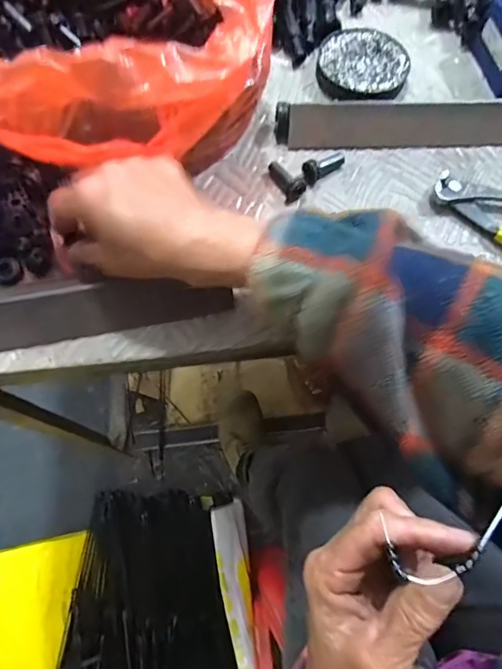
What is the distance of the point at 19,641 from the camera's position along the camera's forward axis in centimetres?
89.6

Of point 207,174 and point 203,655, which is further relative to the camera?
point 203,655

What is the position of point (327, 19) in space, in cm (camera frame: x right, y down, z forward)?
(7.5, -30.8, 42.8)

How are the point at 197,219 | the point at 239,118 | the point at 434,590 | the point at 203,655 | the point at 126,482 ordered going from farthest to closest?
the point at 126,482 → the point at 203,655 → the point at 239,118 → the point at 197,219 → the point at 434,590

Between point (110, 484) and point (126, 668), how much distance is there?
35.7 cm

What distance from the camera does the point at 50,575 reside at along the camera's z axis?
943 millimetres

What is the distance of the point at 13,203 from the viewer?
32.7 centimetres

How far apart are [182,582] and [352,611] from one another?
0.845 meters

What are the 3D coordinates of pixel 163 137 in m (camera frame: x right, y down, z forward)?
(-0.061, -0.137, 0.305)

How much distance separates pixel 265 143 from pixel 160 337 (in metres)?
0.202

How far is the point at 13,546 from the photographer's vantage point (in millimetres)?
988

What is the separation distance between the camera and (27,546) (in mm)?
955

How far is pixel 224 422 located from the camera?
2.989 feet

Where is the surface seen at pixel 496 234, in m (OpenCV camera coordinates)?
(0.197, -0.080, 0.350)

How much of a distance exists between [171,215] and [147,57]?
91 millimetres

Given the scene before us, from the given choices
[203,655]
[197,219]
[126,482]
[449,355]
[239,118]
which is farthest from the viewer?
[126,482]

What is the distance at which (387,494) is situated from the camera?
0.753 feet

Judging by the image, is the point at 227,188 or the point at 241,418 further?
the point at 241,418

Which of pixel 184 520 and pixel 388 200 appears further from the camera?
pixel 184 520

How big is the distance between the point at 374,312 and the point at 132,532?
0.909m

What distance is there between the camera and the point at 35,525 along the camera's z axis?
100.8 centimetres

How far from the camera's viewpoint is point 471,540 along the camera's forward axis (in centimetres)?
18.7

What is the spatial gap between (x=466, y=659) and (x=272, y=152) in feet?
1.575
